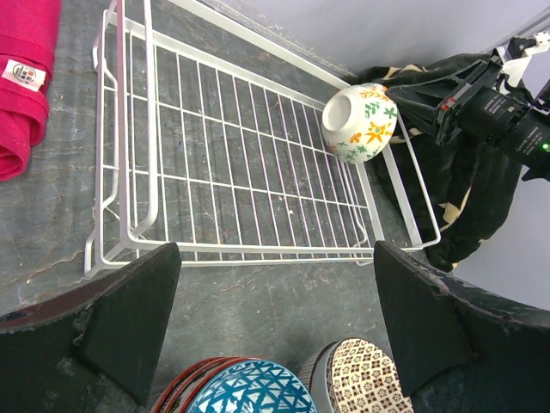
Input: Determine the physical width of the floral orange-and-green bowl. Answer in metres. Tell me briefly.
Output: Looks like 0.110 m.
Input: how far is the red cloth seen at (22,82) from the black floral blanket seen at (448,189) in real life
Answer in metres. Tell me briefly.
Output: ~0.623 m
Input: How far away from the viewer does the black floral blanket sit? Answer in metres. Tell me briefly.
Output: Roughly 0.609 m from the viewpoint.
Input: What is the distance between the camera and the floral orange-and-green bowl? Answer in metres. Answer in a sentence.
Output: Its depth is about 0.466 m.
